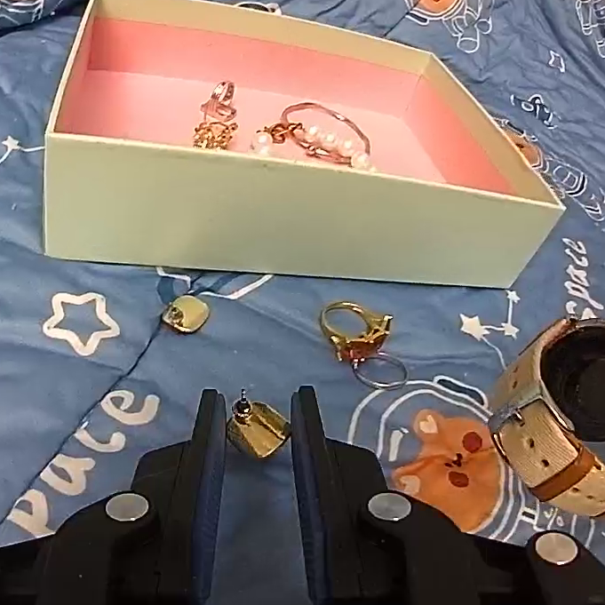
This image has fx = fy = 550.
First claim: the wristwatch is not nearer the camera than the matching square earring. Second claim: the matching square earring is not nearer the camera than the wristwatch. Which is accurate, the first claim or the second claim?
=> the second claim
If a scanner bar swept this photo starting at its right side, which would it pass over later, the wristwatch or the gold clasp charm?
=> the gold clasp charm
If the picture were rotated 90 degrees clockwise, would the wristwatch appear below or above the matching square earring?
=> below
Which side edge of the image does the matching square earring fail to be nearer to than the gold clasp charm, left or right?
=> right
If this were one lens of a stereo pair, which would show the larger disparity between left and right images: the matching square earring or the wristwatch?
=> the wristwatch
